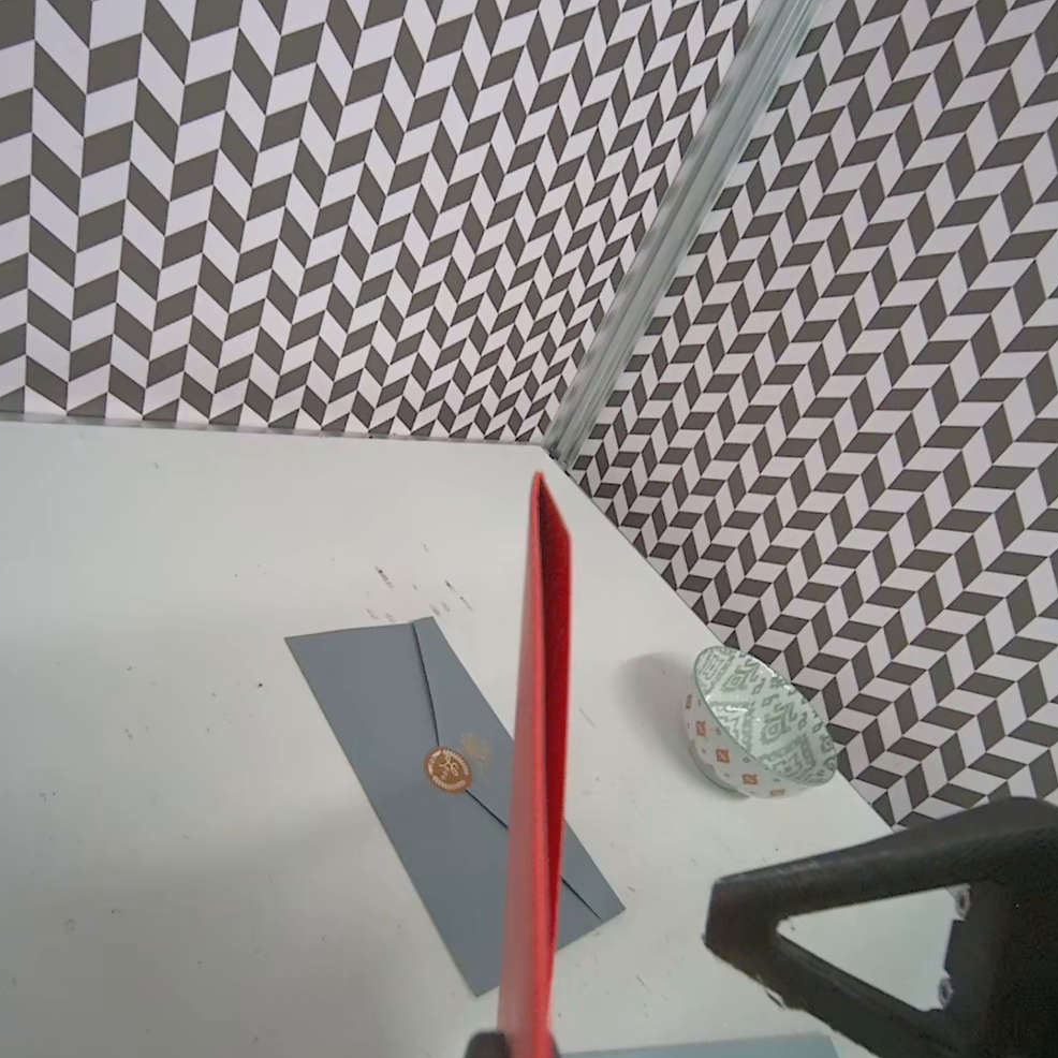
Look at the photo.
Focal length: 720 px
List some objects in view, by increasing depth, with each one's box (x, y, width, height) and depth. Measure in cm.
1. blue gray envelope: [286, 617, 337, 377]; 42.1 cm
2. green patterned bowl: [682, 646, 156, 152]; 53.6 cm

